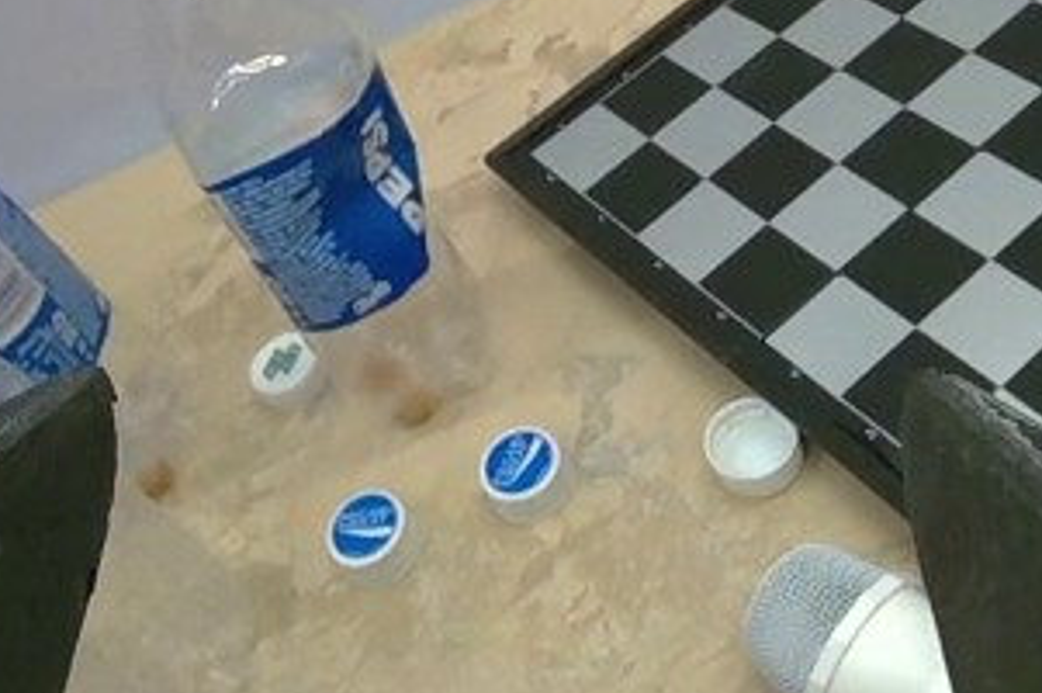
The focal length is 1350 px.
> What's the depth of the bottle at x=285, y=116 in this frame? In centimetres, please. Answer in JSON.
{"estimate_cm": 41.0}
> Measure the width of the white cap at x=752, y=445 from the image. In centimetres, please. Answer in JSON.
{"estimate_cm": 2.9}
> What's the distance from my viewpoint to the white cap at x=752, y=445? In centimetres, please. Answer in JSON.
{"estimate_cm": 44.0}
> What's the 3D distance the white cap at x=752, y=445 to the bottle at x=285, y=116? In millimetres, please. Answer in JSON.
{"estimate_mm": 182}
